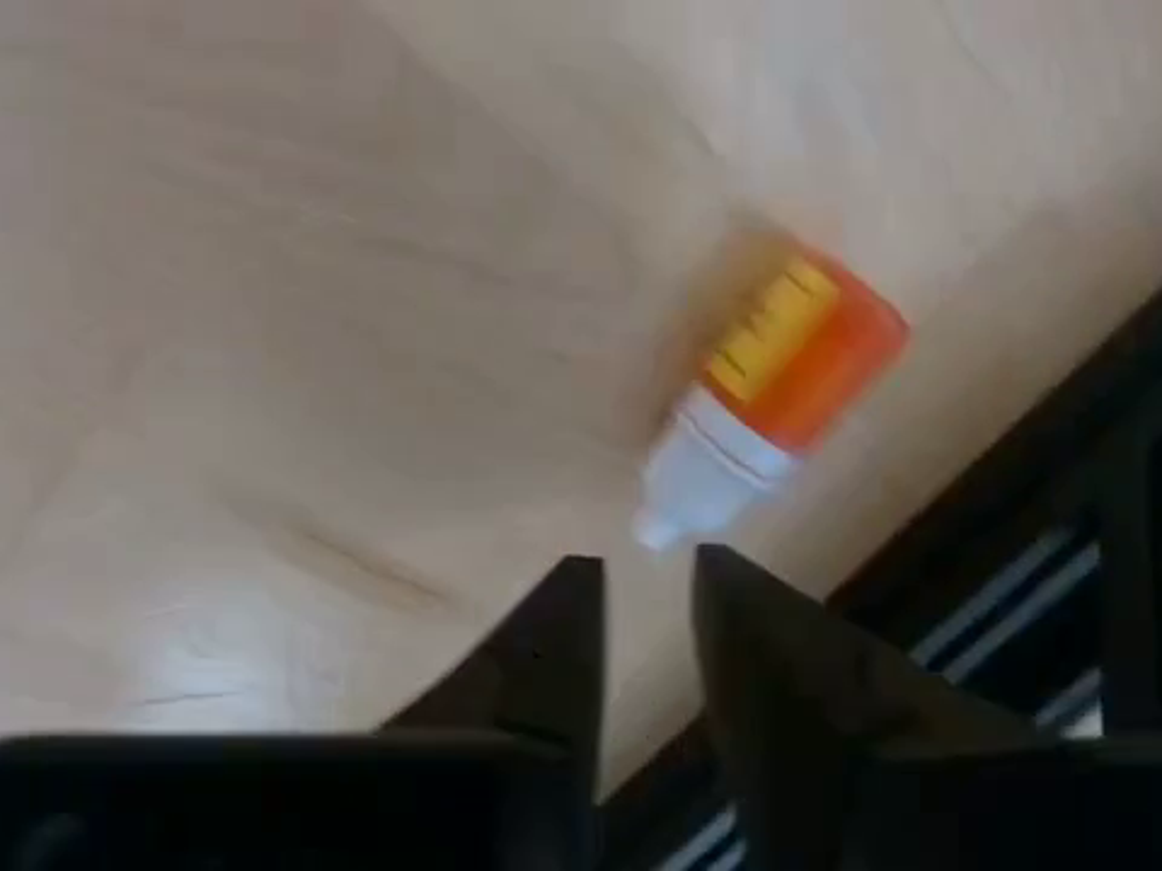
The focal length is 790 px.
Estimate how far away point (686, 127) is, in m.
0.10
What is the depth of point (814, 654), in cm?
7.1
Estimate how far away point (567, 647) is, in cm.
7.3
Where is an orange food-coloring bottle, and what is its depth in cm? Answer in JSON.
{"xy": [778, 383], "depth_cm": 10.7}
